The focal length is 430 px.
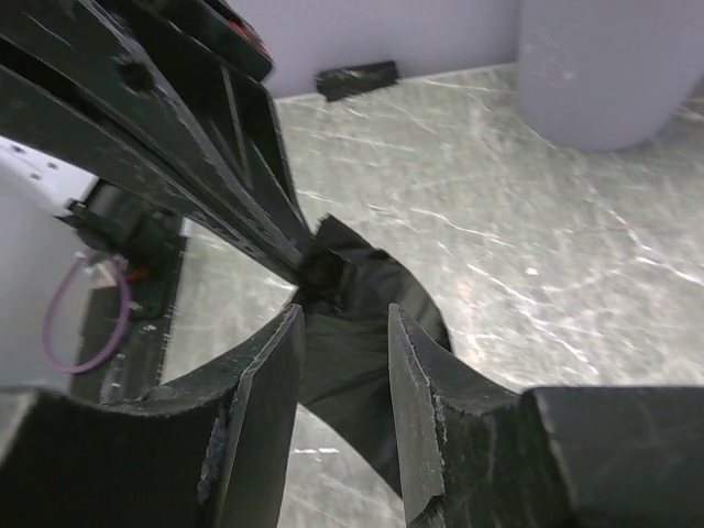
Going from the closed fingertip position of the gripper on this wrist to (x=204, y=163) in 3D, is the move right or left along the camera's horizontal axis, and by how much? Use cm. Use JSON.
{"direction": "left", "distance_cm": 4.0}

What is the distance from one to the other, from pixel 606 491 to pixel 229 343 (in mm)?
517

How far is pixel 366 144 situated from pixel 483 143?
15.8 cm

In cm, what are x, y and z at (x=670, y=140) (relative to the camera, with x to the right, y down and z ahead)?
(37.8, -14.8, 52.0)

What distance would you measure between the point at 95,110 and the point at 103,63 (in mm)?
14

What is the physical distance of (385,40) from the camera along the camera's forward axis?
24.98 inches

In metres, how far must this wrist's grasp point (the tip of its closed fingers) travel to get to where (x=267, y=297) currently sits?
0.394

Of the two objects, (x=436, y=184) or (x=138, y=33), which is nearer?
(x=138, y=33)

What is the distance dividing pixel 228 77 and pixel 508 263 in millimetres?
407

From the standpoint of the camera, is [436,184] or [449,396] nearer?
[449,396]

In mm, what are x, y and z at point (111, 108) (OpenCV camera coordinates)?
(-67, -41, 116)

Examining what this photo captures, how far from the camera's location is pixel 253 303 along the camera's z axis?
1.733ft

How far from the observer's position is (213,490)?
0.215 feet

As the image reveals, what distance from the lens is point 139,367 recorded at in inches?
20.28

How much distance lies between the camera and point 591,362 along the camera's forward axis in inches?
16.83

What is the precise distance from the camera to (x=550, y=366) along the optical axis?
1.420 feet

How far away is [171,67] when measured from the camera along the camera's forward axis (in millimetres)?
140

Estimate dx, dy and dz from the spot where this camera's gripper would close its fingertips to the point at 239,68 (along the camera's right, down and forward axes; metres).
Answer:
(-0.040, -0.090, 0.011)

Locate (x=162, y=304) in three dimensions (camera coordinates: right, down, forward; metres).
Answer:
(-0.249, 0.053, 0.542)

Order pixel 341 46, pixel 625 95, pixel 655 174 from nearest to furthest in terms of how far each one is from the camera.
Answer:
1. pixel 625 95
2. pixel 655 174
3. pixel 341 46

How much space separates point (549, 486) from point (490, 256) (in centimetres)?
48.5

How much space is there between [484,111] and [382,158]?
0.156 meters

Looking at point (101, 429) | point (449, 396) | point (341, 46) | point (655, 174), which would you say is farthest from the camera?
point (341, 46)

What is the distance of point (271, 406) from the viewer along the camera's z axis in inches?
3.95

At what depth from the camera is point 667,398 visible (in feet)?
0.109

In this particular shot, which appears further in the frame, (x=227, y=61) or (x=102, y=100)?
(x=227, y=61)

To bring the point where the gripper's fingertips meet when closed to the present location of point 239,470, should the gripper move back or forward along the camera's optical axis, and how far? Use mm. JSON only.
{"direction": "back", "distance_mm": 73}
